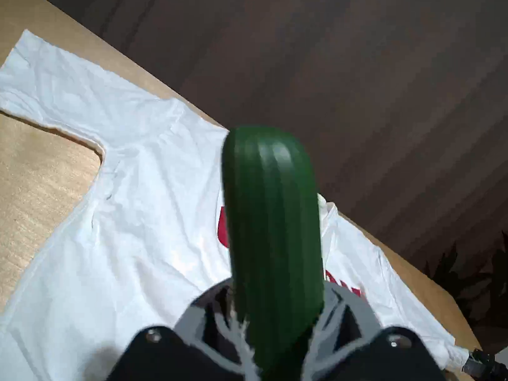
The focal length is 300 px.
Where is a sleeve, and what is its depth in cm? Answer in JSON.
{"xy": [46, 85], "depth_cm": 26.0}
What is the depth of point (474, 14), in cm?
94.6
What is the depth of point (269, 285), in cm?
8.7
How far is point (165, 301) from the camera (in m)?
0.200
